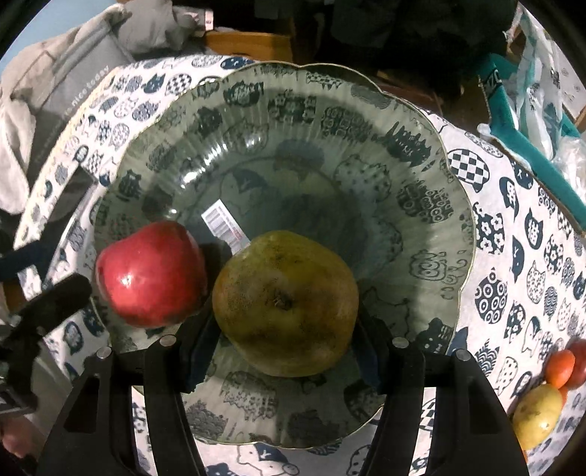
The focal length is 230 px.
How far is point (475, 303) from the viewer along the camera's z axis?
0.360 ft

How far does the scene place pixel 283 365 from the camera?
76mm

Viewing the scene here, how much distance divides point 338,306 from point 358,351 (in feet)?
0.076

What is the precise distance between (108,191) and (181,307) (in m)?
0.117

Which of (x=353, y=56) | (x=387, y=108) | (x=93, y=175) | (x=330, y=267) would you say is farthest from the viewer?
(x=353, y=56)

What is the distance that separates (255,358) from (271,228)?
0.099m

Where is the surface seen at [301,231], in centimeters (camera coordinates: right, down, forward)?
(0.5, -0.4, 15.9)

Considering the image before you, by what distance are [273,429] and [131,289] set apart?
0.426ft

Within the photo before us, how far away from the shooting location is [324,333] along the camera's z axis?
0.245ft

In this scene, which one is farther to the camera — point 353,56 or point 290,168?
point 353,56

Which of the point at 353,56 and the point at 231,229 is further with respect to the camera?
the point at 353,56

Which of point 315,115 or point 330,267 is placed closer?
point 330,267

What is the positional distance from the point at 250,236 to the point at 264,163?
2.35 inches

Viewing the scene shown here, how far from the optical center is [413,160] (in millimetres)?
151

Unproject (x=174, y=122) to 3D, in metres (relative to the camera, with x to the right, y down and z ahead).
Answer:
(-0.107, -0.106, 0.171)

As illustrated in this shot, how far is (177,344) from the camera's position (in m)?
0.068

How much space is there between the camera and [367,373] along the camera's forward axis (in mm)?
69

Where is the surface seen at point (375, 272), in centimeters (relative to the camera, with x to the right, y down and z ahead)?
(5.2, 2.2, 13.8)

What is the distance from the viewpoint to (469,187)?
13.3 cm

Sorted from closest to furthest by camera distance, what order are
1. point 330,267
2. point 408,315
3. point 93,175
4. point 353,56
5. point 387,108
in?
point 330,267 → point 408,315 → point 387,108 → point 93,175 → point 353,56

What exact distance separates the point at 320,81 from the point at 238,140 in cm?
8.8

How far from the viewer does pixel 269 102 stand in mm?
175

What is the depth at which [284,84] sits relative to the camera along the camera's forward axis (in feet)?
0.551
